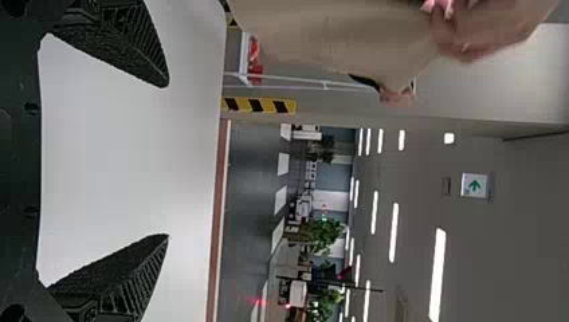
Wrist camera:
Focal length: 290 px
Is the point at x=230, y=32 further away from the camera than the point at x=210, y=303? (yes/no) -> no
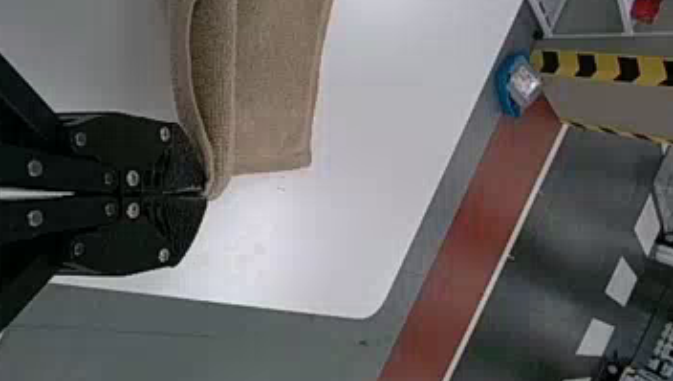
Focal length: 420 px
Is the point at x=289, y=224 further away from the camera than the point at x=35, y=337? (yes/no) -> no
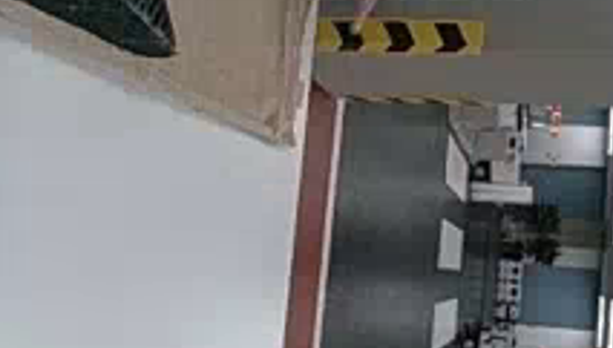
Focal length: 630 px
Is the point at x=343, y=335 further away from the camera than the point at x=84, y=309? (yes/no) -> yes
